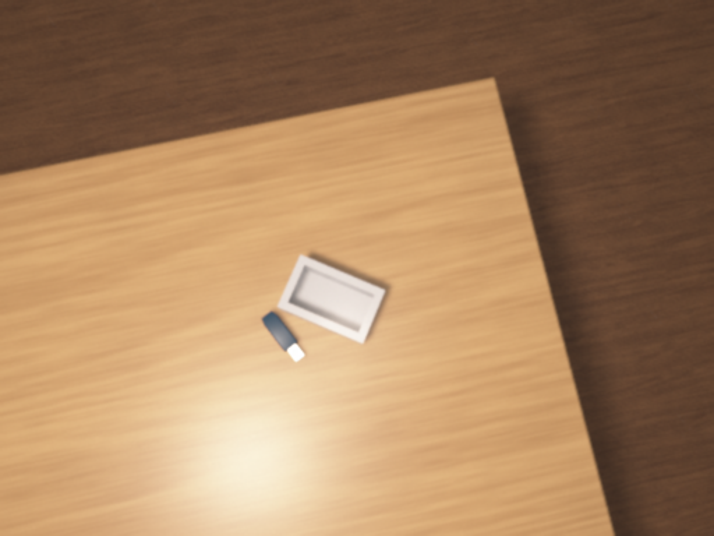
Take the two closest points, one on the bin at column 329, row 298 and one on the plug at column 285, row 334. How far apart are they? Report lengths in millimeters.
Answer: 5
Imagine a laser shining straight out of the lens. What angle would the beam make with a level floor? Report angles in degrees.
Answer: 81
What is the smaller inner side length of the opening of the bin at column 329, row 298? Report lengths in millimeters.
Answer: 33
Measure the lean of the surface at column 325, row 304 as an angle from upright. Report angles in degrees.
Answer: 90
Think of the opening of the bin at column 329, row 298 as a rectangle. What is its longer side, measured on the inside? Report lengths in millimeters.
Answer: 61
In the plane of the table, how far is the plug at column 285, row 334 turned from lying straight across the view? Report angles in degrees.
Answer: 52
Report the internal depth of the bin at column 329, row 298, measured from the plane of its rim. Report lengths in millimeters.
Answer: 28
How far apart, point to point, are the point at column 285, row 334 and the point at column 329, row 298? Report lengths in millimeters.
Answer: 48
